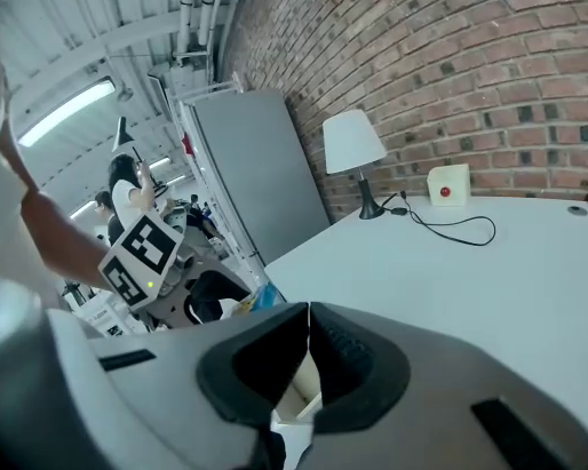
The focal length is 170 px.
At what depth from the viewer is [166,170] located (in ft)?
12.049

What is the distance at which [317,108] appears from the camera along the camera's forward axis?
2.480 ft

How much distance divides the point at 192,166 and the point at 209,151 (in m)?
0.629

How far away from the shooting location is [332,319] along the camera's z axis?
83 mm

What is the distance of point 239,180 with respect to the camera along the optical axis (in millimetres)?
826

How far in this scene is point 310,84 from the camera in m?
0.698

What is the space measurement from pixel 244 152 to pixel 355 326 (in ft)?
2.984

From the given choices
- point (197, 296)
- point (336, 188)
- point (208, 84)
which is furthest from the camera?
point (208, 84)

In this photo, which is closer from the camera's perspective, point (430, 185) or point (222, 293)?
point (222, 293)

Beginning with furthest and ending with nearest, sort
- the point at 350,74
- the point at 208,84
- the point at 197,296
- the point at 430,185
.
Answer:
the point at 208,84
the point at 350,74
the point at 430,185
the point at 197,296

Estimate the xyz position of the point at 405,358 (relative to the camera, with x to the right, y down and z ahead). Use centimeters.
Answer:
(3.6, 4.2, 4.5)

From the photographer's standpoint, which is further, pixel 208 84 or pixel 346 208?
pixel 208 84

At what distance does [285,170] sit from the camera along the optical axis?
3.038 feet

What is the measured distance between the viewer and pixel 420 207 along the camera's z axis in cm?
47.9

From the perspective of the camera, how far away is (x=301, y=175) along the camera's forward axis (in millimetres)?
977

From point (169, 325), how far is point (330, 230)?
558mm

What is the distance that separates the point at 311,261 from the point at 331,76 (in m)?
0.794

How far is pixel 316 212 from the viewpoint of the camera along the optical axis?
3.480 feet

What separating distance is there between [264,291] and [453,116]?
2.185 ft

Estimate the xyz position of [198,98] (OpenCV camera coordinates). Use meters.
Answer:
(-0.771, -1.028, 1.036)

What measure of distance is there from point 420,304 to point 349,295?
0.130 m

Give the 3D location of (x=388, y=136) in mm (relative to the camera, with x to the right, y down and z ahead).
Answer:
(359, -377, 545)

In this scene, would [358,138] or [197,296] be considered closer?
[197,296]
